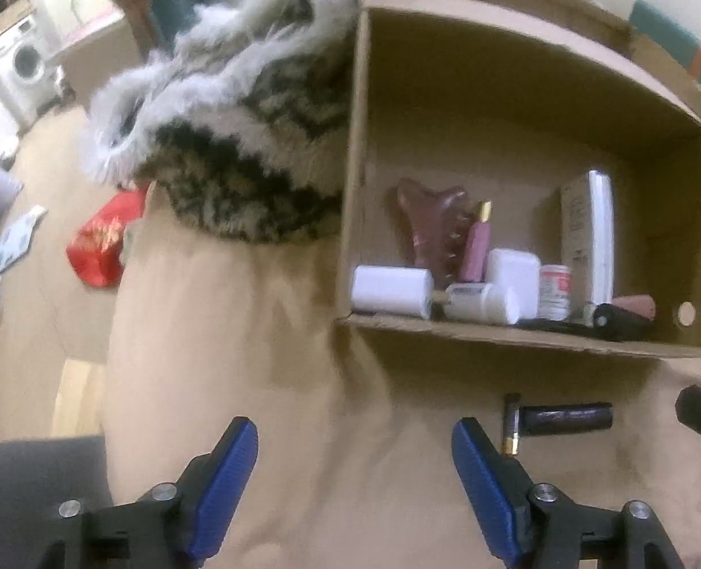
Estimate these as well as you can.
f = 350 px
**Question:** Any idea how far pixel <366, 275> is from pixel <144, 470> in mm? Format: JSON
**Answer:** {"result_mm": 200}

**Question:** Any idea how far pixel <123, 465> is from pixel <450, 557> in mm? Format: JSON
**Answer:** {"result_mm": 230}

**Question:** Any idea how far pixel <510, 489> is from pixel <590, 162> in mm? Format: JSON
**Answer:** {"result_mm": 297}

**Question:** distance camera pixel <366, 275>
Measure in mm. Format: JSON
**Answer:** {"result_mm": 205}

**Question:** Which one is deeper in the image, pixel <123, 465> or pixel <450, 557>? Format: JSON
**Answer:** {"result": "pixel <123, 465>"}

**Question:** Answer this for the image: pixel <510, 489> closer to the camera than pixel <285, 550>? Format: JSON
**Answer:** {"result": true}

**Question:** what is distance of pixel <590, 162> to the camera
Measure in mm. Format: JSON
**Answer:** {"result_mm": 247}

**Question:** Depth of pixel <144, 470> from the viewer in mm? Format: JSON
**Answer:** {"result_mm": 185}

